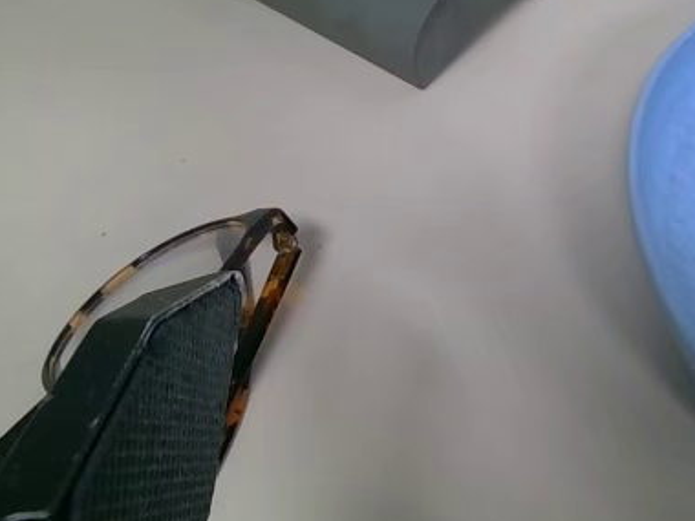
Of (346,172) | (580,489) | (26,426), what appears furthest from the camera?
(346,172)

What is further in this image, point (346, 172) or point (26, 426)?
point (346, 172)

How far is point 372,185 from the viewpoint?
0.198 meters

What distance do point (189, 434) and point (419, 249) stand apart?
11.1 centimetres

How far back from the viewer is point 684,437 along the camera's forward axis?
150 millimetres

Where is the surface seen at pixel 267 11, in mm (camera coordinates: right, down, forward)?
(-26, -84, 247)

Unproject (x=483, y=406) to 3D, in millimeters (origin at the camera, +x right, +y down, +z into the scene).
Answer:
(31, 33, 160)

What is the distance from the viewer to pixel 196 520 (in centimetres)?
8.4

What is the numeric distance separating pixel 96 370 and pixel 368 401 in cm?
9.9

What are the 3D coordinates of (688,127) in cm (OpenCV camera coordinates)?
(9.5, -3.7, 19.1)

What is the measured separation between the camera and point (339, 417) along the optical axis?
0.161 metres

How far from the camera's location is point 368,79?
22.4cm

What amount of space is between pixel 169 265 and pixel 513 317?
0.282ft

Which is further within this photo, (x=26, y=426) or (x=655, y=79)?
(x=655, y=79)

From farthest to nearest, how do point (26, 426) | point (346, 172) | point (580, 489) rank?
point (346, 172)
point (580, 489)
point (26, 426)

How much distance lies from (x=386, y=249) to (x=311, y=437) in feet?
0.172

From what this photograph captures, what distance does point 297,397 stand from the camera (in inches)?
6.46

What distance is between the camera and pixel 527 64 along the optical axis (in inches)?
8.83

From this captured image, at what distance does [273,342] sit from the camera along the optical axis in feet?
0.565

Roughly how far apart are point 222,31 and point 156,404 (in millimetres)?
191

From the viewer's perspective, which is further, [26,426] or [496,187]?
[496,187]

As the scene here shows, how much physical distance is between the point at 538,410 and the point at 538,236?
0.158 ft

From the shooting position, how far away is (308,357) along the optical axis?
0.170 metres
